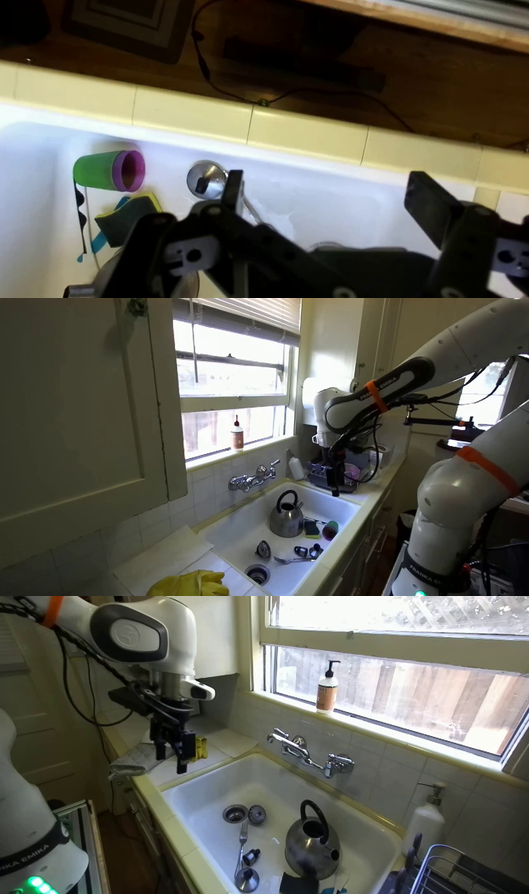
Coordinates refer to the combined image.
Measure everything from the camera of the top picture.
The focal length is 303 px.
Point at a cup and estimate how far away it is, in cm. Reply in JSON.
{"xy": [97, 171], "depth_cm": 56.2}
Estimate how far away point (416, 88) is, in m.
1.35
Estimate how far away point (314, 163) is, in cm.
41.7
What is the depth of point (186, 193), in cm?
60.4
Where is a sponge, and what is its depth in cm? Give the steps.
Pixel: (124, 219)
Opposite edges: (103, 233), (160, 204)
Apparent size = sqrt((160 - 103)^2 + (233 - 204)^2) = 64 px
Actual size: about 13.5 cm
Depth = focal length * actual size / apparent size = 303 * 13.5 / 64 = 63.9 cm
